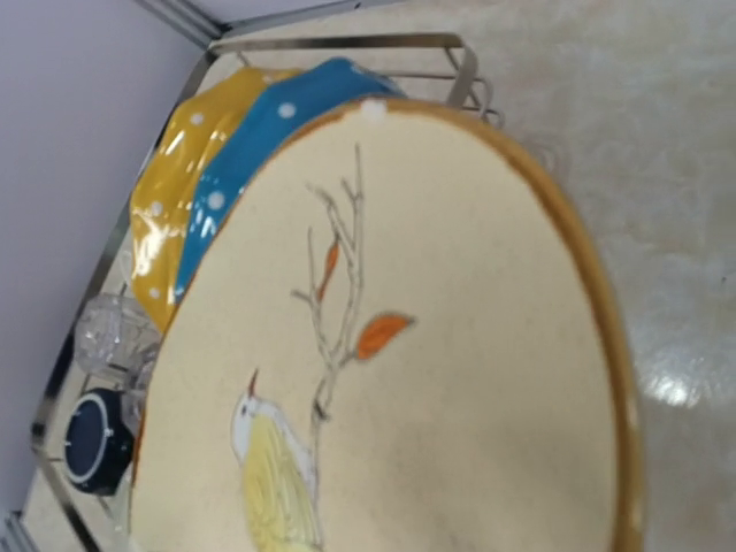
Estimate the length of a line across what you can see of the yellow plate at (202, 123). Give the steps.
Physical span ≈ 14.1 cm
Edges: (133, 290), (249, 67)
Span in the image = √((249 - 133)² + (290 - 67)²) = 251 px
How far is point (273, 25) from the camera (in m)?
0.702
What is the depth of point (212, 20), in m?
0.792
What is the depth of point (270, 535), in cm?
15.6
